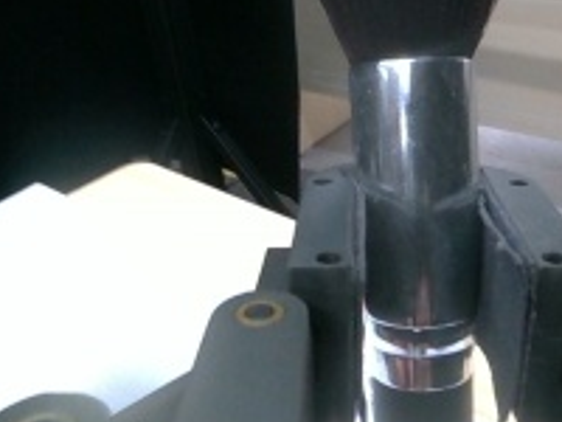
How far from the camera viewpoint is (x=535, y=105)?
4.383 feet

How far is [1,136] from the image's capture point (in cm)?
132.1

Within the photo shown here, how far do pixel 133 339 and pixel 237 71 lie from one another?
43.26 inches

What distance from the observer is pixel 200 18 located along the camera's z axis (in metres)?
1.405

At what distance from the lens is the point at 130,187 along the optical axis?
23.47 inches

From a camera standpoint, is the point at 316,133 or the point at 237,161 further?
the point at 316,133

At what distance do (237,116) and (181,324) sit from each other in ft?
3.758

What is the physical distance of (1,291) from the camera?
0.454 meters

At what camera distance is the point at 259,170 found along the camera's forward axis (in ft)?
5.050

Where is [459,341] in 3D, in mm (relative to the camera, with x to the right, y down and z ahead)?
(27, 19, 89)

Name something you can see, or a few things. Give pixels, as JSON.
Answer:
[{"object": "brush", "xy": [408, 192]}]

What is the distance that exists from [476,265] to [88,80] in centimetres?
145.1

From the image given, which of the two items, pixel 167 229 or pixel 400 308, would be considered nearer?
pixel 400 308

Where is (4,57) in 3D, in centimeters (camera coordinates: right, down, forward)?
(-54.7, -30.8, 128.2)

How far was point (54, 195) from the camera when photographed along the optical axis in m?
0.556

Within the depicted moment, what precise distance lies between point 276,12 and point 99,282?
92.2 cm

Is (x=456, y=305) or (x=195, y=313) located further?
(x=195, y=313)

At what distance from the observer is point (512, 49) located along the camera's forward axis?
4.263 feet
